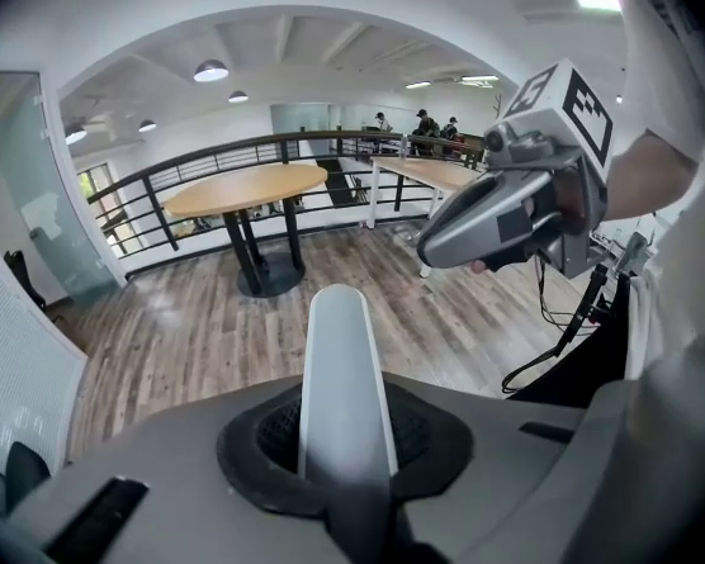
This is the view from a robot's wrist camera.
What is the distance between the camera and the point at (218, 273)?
4.8 feet
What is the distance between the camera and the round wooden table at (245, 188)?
2.7 feet
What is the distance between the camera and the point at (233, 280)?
4.6 feet
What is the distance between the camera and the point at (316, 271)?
5.0 feet
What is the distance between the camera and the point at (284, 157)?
5.0 feet
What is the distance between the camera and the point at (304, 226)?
6.4 feet
